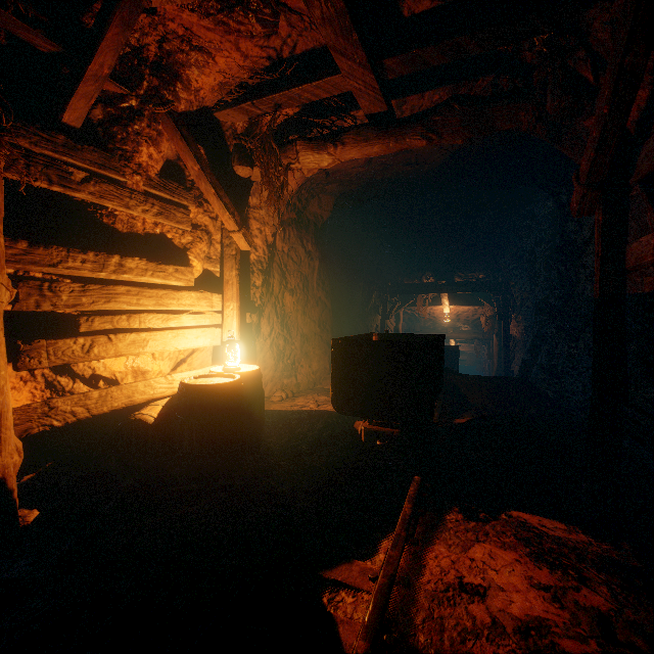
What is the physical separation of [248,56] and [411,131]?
5.97ft

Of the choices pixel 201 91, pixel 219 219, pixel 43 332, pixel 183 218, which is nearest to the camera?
pixel 43 332

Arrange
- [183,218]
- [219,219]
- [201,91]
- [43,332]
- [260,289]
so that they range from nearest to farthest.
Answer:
[43,332] < [201,91] < [183,218] < [219,219] < [260,289]

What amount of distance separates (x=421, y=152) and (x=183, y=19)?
3934mm

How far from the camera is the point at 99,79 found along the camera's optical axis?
9.07 ft

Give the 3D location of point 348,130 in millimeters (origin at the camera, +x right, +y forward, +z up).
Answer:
(256, 3812, 2293)

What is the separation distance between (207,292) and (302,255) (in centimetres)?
325

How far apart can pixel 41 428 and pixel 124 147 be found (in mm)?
2726

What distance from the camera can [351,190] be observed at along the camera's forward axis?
7461mm

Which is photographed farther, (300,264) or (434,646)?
(300,264)

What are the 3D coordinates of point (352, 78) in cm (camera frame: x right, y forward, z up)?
(24, 315, 239)

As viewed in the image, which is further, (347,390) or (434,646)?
(347,390)

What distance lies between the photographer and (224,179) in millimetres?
4320

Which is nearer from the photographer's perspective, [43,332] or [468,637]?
[468,637]

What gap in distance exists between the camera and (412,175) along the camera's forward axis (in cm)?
650

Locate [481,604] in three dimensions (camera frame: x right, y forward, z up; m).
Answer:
(0.86, 1.82, -1.55)

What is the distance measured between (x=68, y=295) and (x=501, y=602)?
390cm

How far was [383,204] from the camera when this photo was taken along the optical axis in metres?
9.06

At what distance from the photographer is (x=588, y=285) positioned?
200 inches

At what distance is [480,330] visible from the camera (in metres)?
17.5

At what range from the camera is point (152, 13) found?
276cm

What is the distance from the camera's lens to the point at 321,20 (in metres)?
2.53

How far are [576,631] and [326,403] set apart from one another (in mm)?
4694
